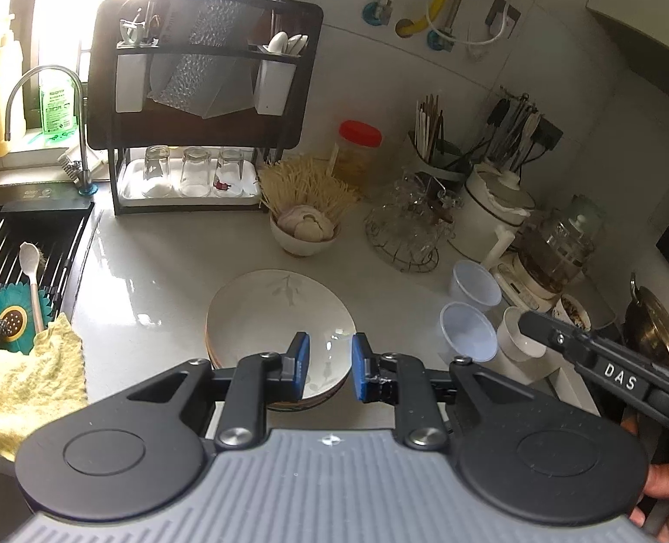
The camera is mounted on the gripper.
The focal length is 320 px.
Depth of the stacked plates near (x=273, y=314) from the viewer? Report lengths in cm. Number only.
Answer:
43.7
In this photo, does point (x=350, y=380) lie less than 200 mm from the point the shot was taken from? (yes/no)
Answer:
No
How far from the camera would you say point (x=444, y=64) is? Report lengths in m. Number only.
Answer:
0.604
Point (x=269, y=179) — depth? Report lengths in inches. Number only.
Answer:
19.6
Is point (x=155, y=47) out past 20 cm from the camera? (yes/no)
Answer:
Yes
